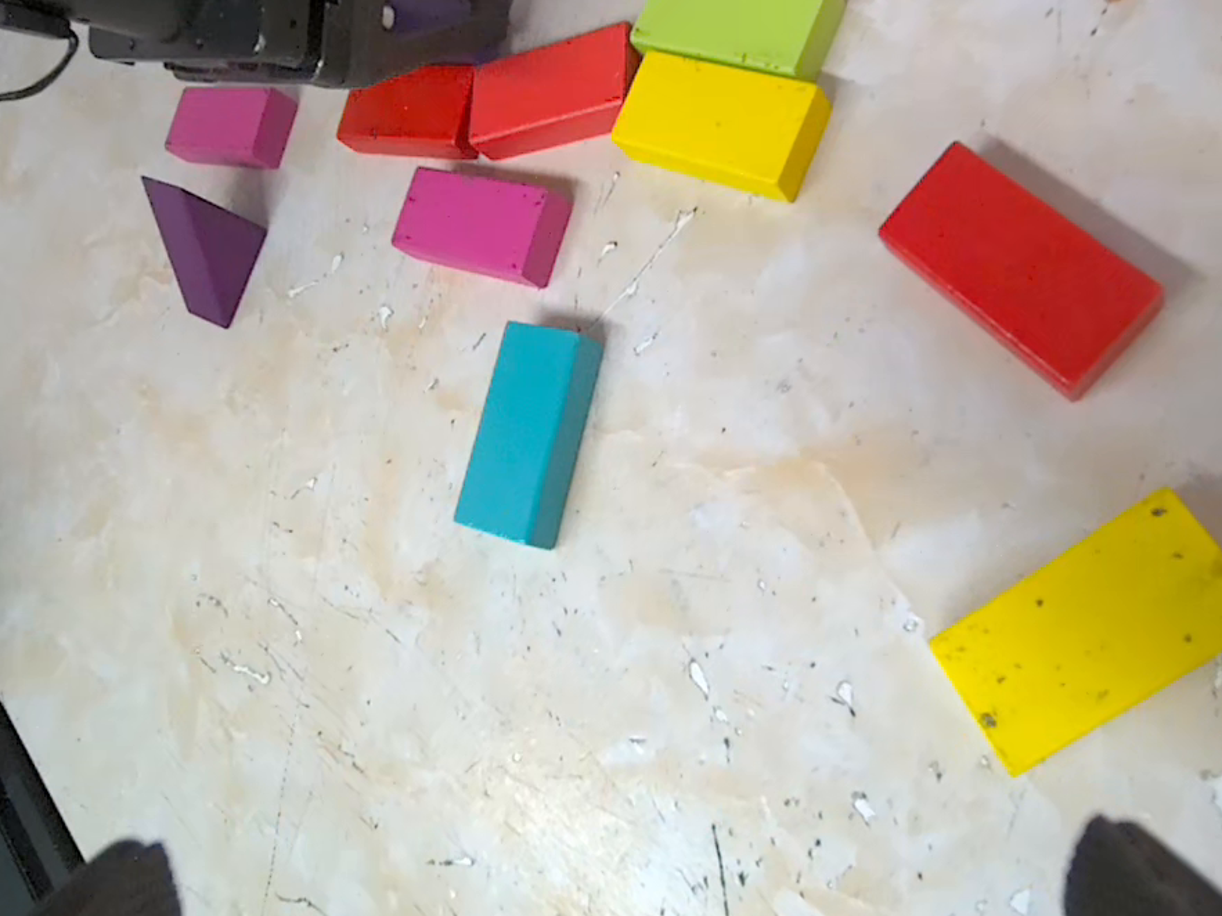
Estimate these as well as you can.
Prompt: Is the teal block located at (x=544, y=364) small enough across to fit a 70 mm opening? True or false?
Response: True.

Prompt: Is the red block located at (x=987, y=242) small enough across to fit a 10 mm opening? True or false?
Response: False.

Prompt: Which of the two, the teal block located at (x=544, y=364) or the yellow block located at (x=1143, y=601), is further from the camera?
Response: teal block

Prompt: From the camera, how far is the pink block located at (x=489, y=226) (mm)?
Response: 308

